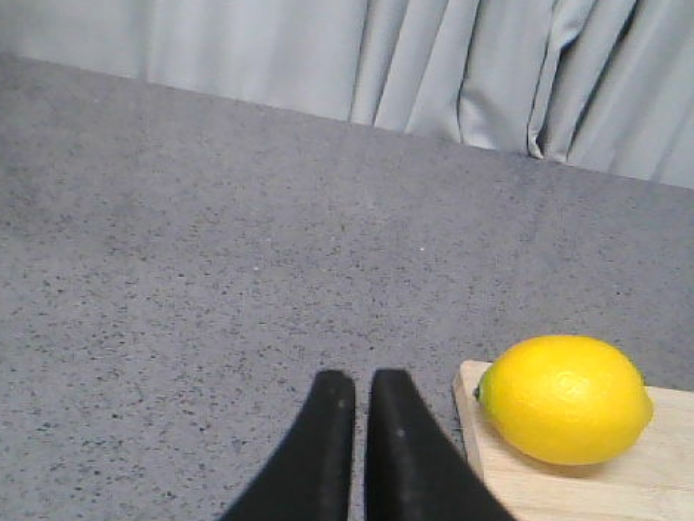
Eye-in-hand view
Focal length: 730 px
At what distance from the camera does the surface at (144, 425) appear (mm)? 389 mm, roughly.
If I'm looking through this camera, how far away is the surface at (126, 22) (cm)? The camera is 65.6 cm from the surface at (126, 22).
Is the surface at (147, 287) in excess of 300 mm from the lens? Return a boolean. true
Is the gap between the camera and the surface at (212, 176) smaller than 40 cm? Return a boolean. false
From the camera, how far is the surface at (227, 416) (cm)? Roughly 40.5 cm.
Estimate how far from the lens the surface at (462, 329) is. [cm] It's 50.6 cm away.
